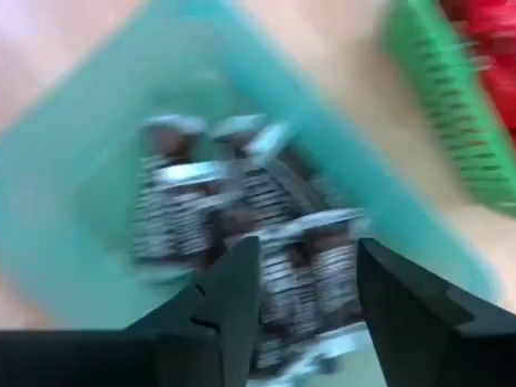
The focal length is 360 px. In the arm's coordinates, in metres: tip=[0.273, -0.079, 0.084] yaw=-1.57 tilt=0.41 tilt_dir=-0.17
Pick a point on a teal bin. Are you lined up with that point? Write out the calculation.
Teal bin: pixel (45, 191)
Where the gripper would land: (294, 241)
Error right in the image: about -0.130 m
Error up in the image: about 0.024 m
Image right, in the arm's axes = (cos(yaw), sin(yaw)) = (cos(-1.57), sin(-1.57)) = (0.001, -1.000)
Image up, in the arm's axes = (-sin(yaw), cos(yaw)) = (1.000, 0.001)
Move = error right * image right + error up * image up = -0.130 * (0.001, -1.000) + 0.024 * (1.000, 0.001) = (0.024, 0.130) m
New position = tip + move = (0.273, -0.079) + (0.024, 0.130) = (0.297, 0.051) m
Length of the move = sqrt(0.024^2 + 0.130^2) = 0.132 m
Lined up (within 0.02 m)? 0.132 >= 0.02, so no
